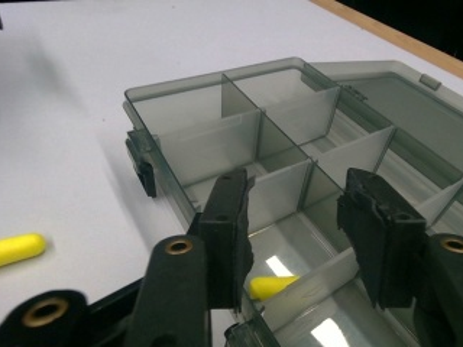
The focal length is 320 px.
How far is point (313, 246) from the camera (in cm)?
16.9
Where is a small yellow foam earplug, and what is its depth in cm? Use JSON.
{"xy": [0, 252], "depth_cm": 14.0}
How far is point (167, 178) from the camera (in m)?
0.147
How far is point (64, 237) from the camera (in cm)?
16.0
